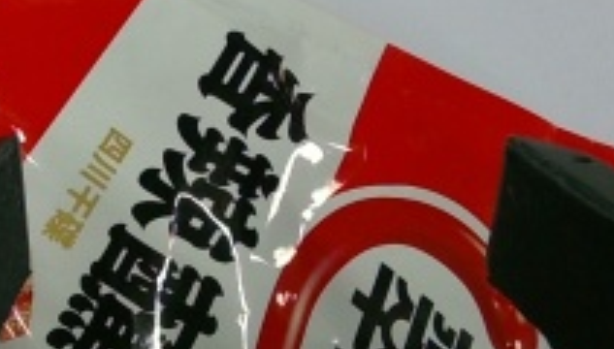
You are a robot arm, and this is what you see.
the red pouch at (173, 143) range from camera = 130 millimeters.
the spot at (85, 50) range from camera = 123 millimeters.
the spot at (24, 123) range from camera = 111 millimeters.
